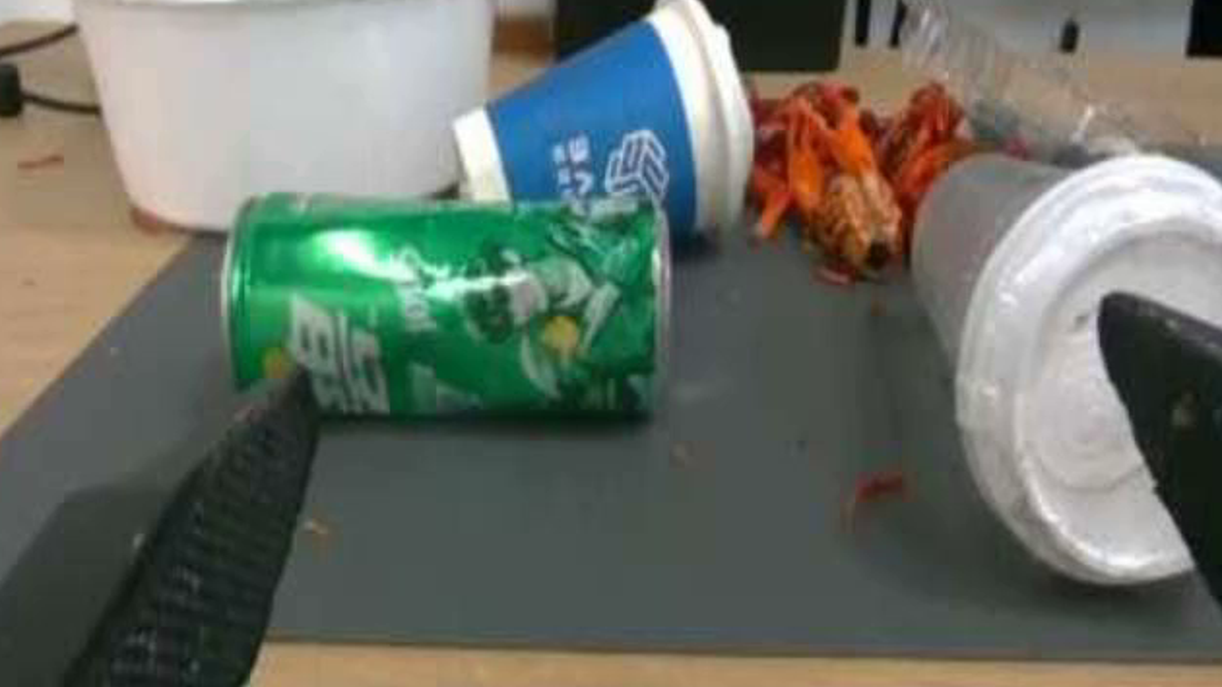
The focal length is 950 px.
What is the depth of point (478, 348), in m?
0.300
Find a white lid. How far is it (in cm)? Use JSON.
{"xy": [1143, 224], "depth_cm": 22.8}
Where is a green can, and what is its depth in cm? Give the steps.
Position in the image: (412, 305)
Endpoints: (221, 302), (667, 312)
Size in pixels = sqrt((667 - 221)^2 + (312 - 302)^2) = 446 px
Real size ≈ 14.2 cm
Distance from the camera = focal length * real size / size in pixels = 950 * 14.2 / 446 = 30.2 cm
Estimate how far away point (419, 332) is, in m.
0.298
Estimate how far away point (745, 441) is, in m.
0.314
